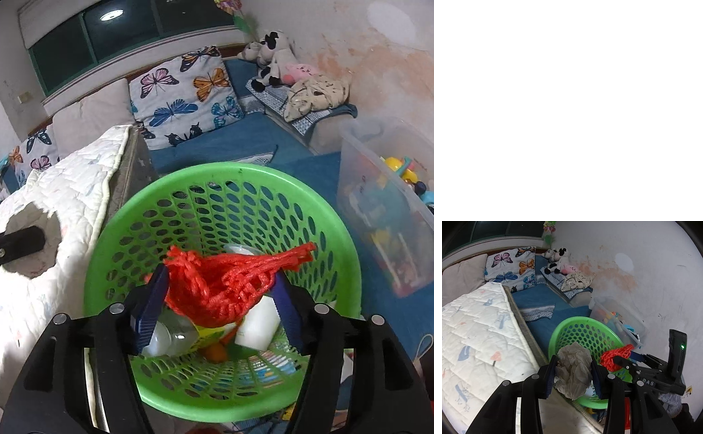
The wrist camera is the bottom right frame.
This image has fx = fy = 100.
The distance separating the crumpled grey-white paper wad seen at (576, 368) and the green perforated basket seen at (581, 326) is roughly 24.3 cm.
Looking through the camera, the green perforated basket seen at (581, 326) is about 33.5 cm away.
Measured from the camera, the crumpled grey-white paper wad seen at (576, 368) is 10.1 cm away.
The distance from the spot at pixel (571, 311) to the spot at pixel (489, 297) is 68.6 cm.
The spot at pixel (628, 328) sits 70.6 cm from the camera.
